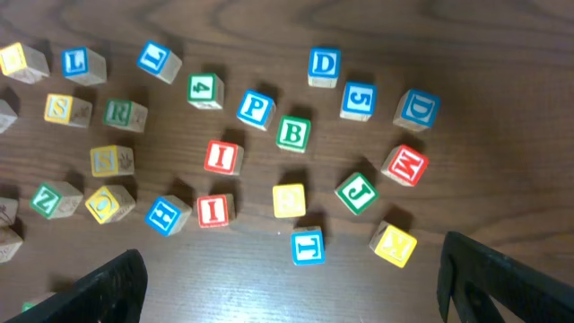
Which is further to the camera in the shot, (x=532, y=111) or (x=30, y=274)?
(x=30, y=274)

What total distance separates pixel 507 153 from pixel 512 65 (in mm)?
93

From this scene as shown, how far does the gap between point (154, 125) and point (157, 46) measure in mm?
87

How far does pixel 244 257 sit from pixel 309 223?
0.263 ft

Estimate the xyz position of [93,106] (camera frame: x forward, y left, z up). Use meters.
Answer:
(0.345, 0.228, 0.064)

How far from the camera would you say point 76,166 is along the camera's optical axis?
1.120 ft

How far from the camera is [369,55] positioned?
0.32 metres

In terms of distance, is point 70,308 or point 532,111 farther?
point 532,111

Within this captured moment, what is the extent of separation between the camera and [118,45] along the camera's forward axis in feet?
1.14

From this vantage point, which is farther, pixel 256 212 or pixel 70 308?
pixel 256 212

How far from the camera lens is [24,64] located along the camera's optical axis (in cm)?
32.4

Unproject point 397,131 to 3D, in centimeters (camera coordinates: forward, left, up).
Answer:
(30.8, -12.0, 3.0)

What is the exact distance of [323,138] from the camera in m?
0.32

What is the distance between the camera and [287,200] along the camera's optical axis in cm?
28.5

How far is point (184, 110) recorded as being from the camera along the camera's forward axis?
13.13 inches

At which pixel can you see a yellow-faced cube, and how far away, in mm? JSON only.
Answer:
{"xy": [58, 109], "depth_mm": 316}

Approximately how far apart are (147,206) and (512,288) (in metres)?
0.34

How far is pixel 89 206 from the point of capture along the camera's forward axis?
305 millimetres
